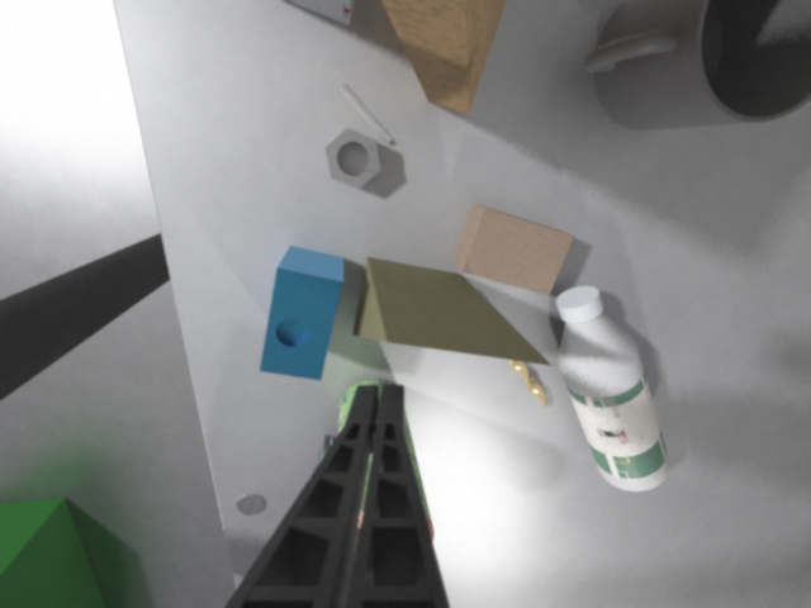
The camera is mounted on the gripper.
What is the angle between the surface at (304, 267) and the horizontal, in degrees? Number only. 89
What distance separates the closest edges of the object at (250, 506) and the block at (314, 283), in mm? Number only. 157
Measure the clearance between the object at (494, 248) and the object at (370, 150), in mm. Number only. 72
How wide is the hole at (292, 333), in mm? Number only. 19
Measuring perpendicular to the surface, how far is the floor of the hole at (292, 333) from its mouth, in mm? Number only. 7
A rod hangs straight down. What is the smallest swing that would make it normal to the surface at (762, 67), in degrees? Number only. 90
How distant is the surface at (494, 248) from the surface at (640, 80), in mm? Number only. 128
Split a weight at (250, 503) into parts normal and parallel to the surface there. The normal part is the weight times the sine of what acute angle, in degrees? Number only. 90
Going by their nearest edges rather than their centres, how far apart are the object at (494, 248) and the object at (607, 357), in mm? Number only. 10
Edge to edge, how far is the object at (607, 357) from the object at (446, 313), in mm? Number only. 69
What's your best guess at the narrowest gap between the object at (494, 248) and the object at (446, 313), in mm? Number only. 6
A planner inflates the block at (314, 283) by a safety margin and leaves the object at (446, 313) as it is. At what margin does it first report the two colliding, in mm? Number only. 17
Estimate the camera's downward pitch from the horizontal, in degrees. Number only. 68
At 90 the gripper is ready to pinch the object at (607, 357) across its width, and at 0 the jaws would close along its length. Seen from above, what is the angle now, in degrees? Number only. 65
